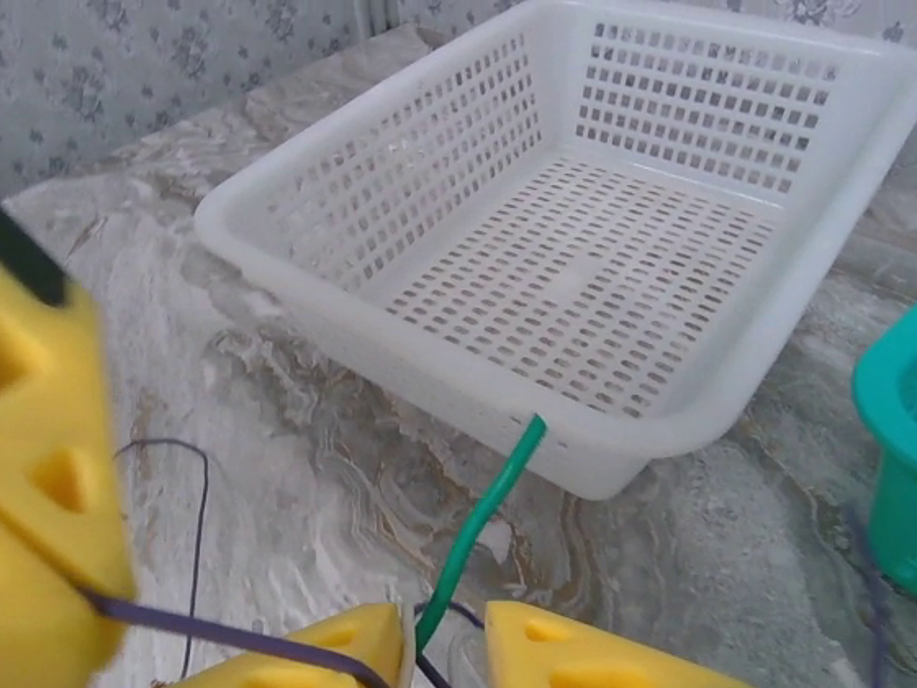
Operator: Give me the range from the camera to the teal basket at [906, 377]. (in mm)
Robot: 214
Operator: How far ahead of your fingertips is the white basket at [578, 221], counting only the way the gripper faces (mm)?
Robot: 379
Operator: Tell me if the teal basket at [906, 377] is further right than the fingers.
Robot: Yes.
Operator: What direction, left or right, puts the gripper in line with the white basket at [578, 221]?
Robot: right
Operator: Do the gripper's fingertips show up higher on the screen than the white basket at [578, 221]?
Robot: No.
